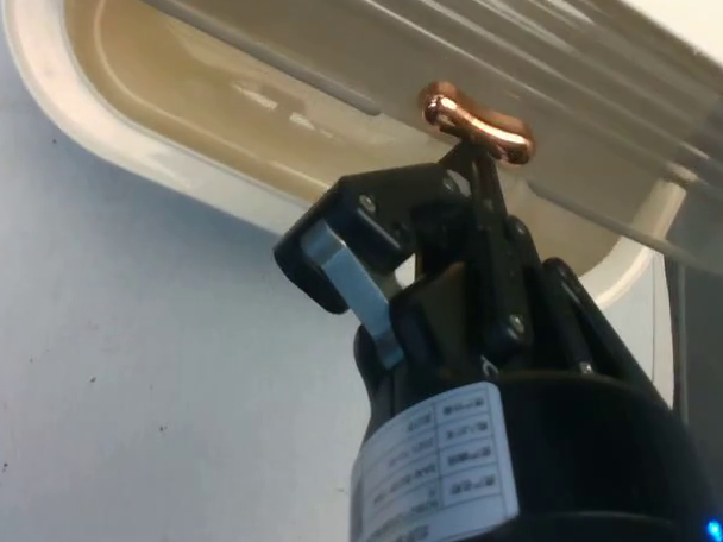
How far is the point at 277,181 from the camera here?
457 mm

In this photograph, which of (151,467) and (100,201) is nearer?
(100,201)

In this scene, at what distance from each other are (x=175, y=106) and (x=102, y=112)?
137 mm

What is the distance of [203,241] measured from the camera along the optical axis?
477mm

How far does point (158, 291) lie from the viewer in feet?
1.567

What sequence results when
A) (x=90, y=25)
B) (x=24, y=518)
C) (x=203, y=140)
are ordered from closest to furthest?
(x=90, y=25) < (x=203, y=140) < (x=24, y=518)

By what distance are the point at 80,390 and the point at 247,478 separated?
13.3 cm

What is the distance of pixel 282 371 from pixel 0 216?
0.671 feet

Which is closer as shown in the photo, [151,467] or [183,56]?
[183,56]

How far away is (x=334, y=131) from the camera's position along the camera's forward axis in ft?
1.546

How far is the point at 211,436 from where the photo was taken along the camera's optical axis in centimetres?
51.0

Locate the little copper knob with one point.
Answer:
[475, 124]

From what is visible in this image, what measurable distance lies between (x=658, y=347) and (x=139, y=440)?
40.4 centimetres

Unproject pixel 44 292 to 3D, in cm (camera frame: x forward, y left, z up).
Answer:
(46.1, 19.9, -1.4)

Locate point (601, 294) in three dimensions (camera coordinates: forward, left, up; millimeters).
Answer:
(380, -126, -12)

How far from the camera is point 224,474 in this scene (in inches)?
20.42

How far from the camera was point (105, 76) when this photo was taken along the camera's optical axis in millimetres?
416

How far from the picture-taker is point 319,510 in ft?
1.788
